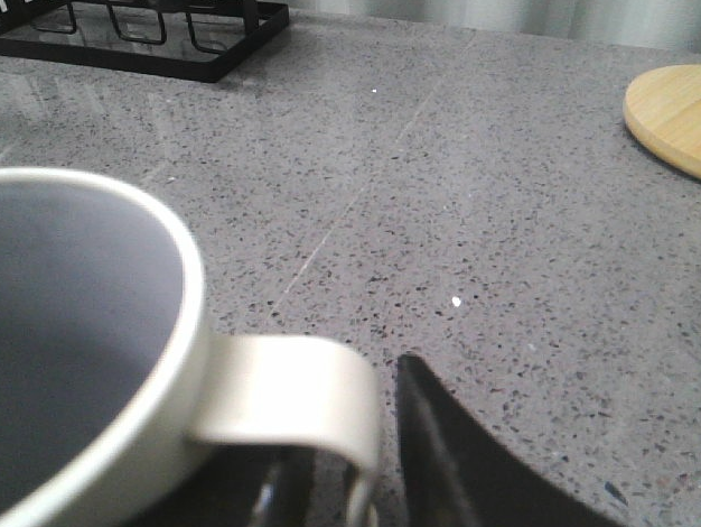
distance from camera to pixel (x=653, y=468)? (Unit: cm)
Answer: 15.5
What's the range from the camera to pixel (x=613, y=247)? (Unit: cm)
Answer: 22.9
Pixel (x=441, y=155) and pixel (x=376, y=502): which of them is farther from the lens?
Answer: pixel (x=441, y=155)
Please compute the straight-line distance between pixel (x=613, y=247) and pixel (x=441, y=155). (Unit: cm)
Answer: 9.7
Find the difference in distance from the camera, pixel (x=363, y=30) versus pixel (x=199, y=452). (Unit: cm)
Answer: 38.1
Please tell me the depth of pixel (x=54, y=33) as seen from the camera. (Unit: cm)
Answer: 46.6
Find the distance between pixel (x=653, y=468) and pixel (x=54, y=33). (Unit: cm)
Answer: 52.1
